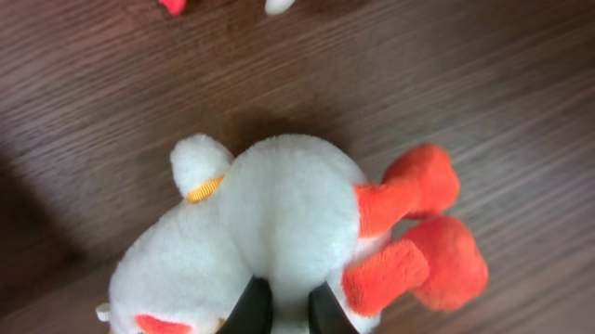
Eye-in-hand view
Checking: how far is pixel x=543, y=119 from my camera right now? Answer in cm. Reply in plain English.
17.5 centimetres or so.
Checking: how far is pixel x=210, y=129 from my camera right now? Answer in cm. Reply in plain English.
14.3 centimetres or so.
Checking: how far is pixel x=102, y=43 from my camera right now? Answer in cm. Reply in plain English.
12.7 centimetres or so.
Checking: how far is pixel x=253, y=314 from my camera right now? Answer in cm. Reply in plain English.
6.2 centimetres or so.
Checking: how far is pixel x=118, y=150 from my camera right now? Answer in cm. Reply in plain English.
13.8 centimetres or so.
